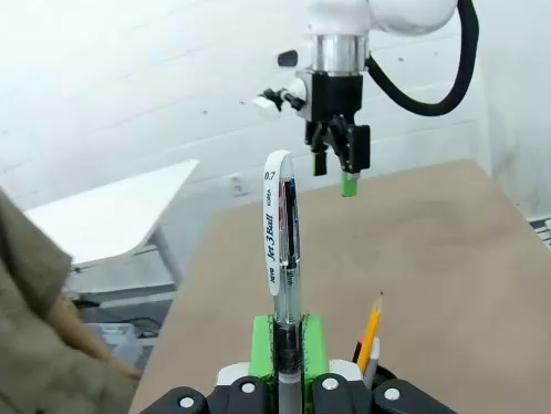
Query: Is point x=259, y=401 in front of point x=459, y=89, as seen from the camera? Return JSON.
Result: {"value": true}
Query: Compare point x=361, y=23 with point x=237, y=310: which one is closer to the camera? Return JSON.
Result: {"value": "point x=361, y=23"}
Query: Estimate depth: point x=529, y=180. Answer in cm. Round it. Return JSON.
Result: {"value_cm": 163}
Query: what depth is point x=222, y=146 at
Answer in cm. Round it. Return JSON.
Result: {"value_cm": 173}
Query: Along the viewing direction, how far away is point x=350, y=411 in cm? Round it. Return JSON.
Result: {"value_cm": 9}
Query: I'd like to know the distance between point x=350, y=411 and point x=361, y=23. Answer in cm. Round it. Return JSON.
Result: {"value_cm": 48}
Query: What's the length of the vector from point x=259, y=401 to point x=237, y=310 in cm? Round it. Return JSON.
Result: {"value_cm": 49}
